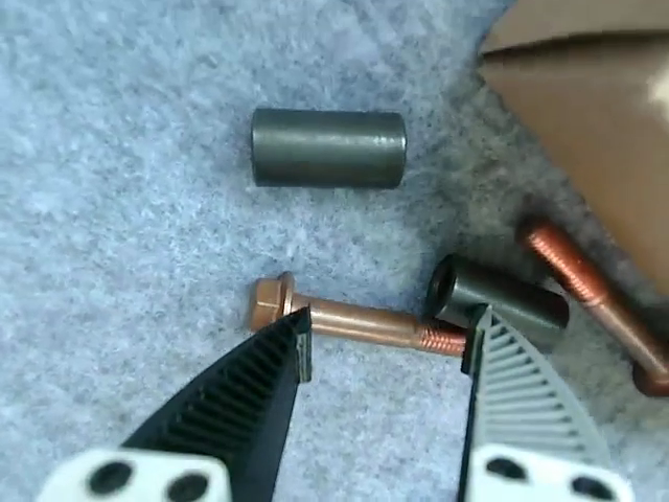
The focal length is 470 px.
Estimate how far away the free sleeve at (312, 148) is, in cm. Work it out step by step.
True size ≈ 3.3 cm
Edges: (250, 147), (406, 150)
Apparent size = √((406 - 250)² + (150 - 147)²) = 156 px
Depth = focal length × true size / apparent size = 470 × 3.3 / 156 = 9.9 cm
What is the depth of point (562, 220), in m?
0.13
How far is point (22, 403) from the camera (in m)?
0.13
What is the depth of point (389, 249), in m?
0.13
